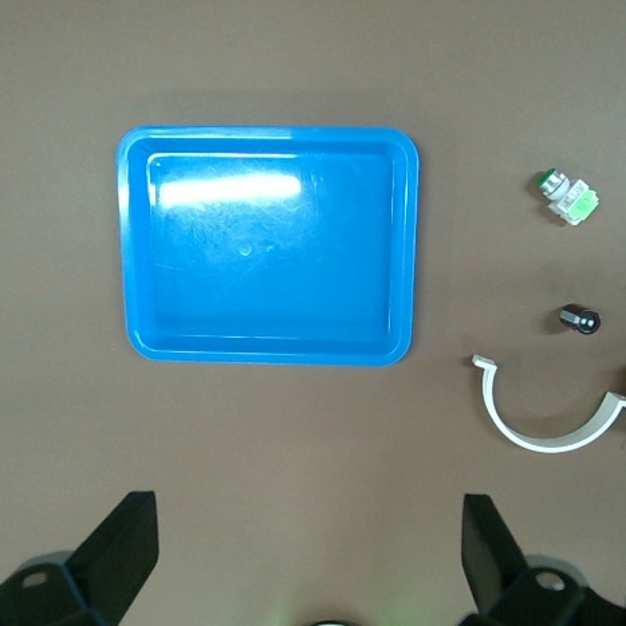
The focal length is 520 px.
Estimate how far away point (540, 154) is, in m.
0.579
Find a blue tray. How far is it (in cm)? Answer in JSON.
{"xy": [267, 237], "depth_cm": 60.6}
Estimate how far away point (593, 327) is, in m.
0.572
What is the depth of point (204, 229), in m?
0.606
